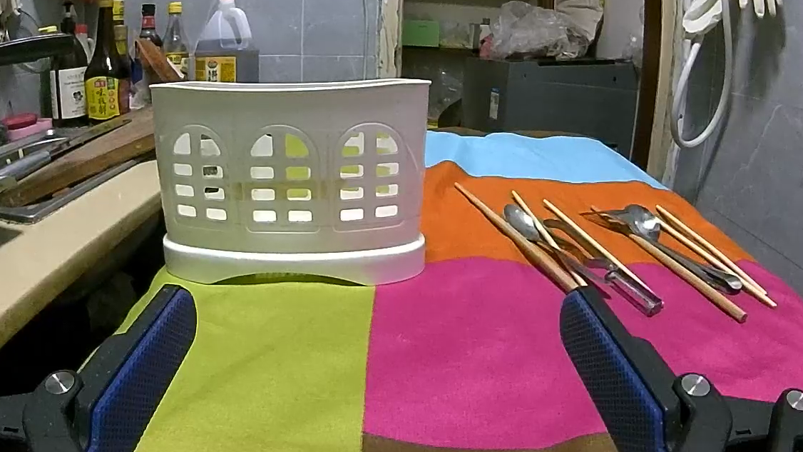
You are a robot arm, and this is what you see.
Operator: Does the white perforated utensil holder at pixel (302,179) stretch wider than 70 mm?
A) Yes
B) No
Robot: A
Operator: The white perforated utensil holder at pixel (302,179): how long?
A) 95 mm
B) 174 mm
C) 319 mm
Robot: B
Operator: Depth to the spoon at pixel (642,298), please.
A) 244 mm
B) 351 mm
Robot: A
